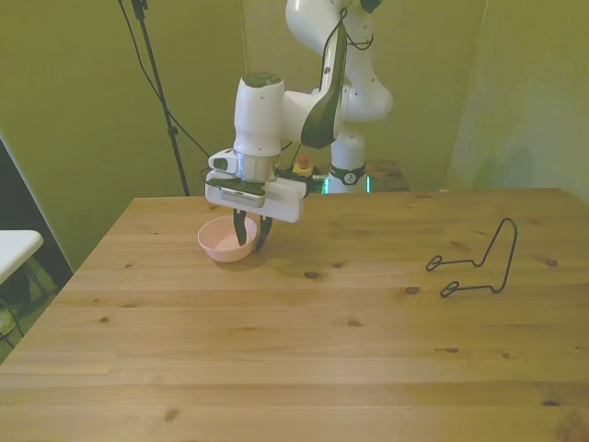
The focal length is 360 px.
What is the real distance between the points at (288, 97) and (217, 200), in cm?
24.3
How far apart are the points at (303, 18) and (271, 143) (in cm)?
27.1
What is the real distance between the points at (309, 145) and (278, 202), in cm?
12.4
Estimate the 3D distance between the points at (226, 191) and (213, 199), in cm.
3.6
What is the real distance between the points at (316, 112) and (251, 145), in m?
0.133
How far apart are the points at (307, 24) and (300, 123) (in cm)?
20.8
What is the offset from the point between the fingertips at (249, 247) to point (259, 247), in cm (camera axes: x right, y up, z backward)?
2.4, 0.2, 2.2
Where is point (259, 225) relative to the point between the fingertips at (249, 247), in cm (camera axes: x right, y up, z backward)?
2.6, 4.8, 4.5
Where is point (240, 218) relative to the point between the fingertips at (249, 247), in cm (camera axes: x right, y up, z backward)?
-1.4, 6.1, 3.7
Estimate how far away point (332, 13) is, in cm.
70.5
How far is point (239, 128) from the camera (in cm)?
62.7
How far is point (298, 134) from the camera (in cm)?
68.4
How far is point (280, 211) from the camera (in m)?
0.698
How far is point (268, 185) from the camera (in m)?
0.682
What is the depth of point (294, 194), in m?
0.673
